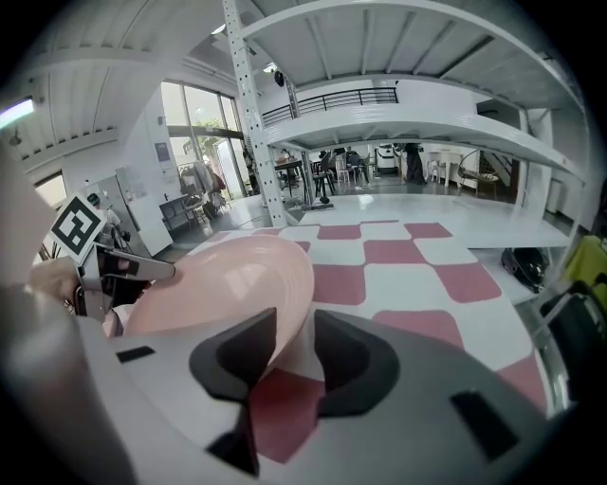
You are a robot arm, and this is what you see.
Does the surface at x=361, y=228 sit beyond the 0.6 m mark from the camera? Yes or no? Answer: No.
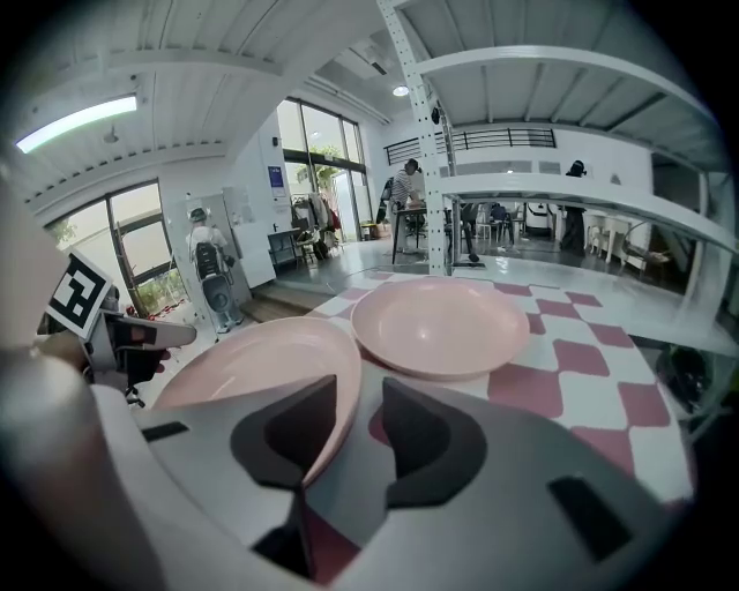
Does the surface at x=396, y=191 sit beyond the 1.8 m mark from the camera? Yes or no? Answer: Yes.
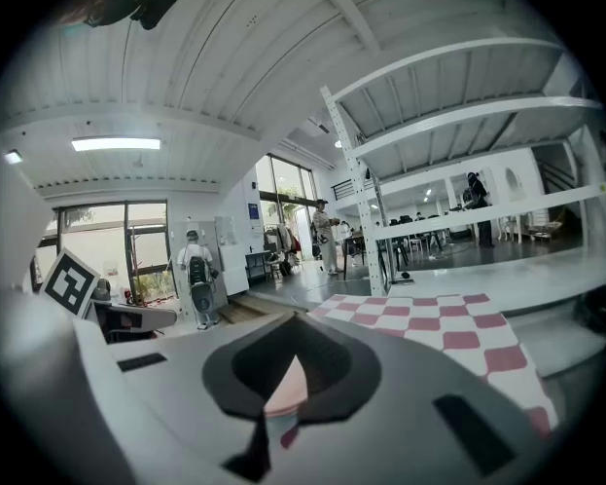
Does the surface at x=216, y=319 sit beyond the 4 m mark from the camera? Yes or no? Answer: No.
